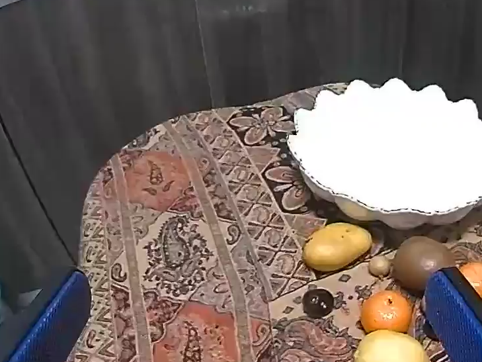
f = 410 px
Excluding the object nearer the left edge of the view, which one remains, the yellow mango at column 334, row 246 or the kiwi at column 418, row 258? The kiwi.
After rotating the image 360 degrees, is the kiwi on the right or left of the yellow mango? Right.
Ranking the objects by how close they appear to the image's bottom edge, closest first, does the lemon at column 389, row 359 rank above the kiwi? Yes.
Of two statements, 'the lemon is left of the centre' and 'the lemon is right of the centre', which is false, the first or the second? The first.
